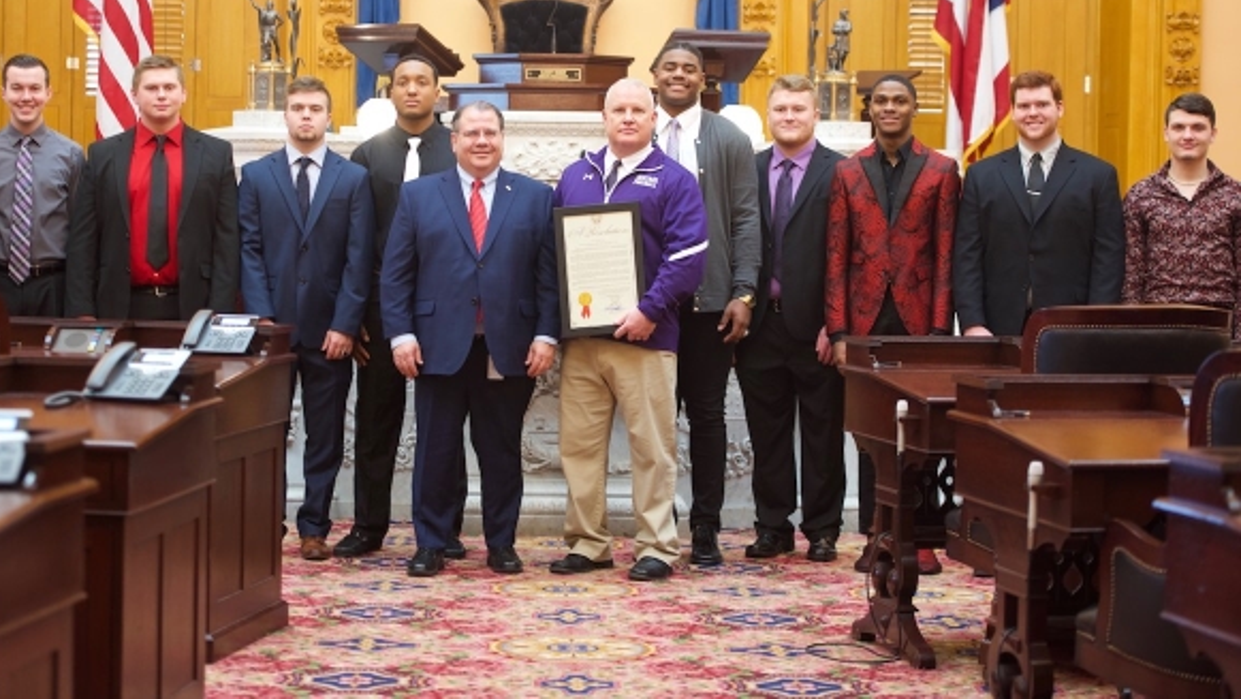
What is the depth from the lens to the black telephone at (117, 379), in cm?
378.7
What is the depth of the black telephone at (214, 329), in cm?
493.8
